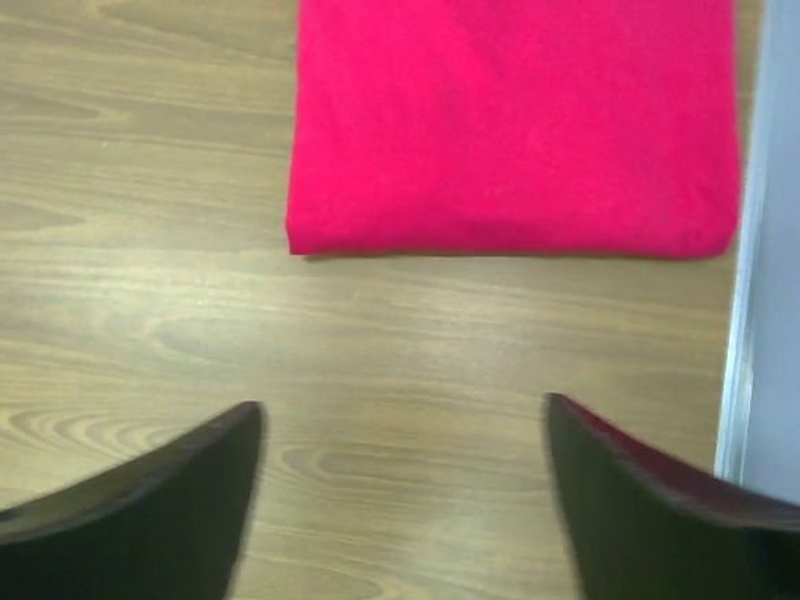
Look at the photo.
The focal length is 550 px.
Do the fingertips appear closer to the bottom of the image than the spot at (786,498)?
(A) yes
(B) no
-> (B) no
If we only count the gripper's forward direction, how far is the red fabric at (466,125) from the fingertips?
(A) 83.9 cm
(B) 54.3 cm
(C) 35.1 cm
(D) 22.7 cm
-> (D) 22.7 cm
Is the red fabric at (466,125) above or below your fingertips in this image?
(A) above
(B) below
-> (A) above
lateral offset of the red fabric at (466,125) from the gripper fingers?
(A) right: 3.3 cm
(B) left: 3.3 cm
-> (A) right: 3.3 cm
